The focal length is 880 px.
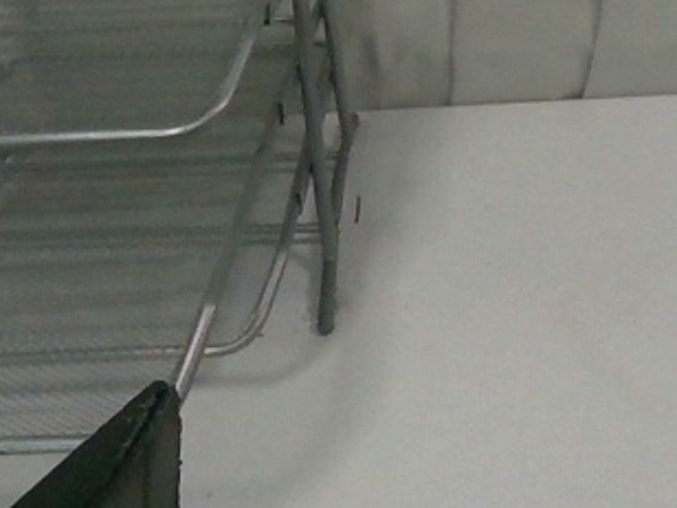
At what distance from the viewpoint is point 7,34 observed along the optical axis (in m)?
0.606

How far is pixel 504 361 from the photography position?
496 mm

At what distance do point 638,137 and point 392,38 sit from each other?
0.723 ft

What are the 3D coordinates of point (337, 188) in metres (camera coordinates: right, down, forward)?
(0.000, -0.049, 0.645)

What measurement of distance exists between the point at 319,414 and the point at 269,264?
13.0 cm

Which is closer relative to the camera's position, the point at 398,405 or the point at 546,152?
the point at 398,405

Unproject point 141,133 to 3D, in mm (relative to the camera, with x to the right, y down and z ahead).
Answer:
(-86, -54, 395)

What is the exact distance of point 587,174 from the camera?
653mm

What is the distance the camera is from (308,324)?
541mm

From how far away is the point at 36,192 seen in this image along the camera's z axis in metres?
0.701

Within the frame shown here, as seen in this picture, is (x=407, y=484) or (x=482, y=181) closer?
(x=407, y=484)

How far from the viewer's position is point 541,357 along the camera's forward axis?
497mm

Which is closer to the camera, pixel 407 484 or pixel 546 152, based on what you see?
pixel 407 484

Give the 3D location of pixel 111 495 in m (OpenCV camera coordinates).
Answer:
(-0.021, 0.022, 0.085)

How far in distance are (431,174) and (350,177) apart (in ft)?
0.207

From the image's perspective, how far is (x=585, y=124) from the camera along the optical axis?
0.720m

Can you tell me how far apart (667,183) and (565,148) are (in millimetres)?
89

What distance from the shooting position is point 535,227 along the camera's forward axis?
0.603 metres

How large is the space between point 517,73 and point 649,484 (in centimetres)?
42.3

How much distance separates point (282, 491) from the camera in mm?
438

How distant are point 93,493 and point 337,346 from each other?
43.9 centimetres
